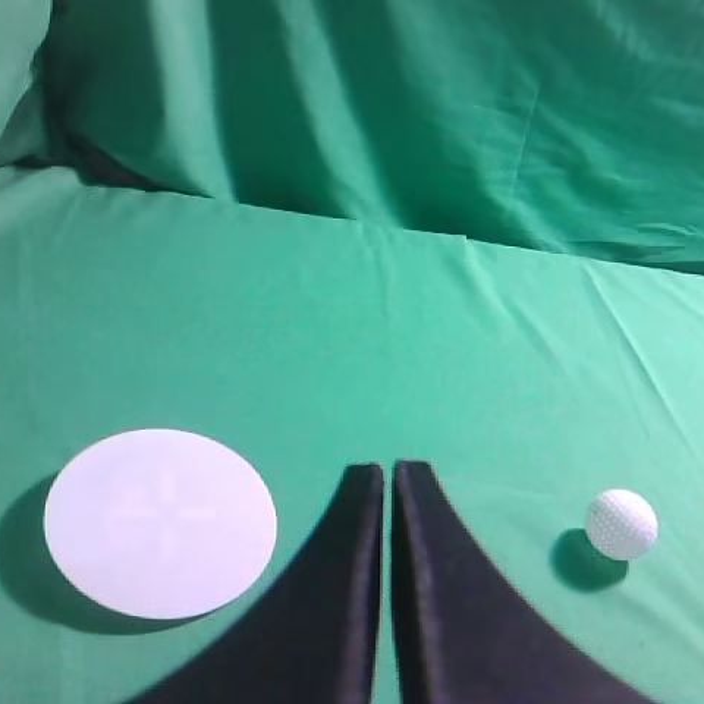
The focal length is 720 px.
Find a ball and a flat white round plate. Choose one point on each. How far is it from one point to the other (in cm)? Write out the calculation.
Ball: pixel (624, 524), depth ≈ 40.6 cm
Flat white round plate: pixel (160, 524), depth ≈ 37.6 cm
Gap in the image plane ≈ 25.0 cm
Depth gap = 40.6 - 37.6 = 3.0 cm
Total distance = sqrt(gap in the image plane^2 + depth gap^2) = sqrt(25.0^2 + 3.0^2) = 25.2 cm
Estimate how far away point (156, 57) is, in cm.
64.5
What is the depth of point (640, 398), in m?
0.582
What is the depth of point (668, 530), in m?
0.461
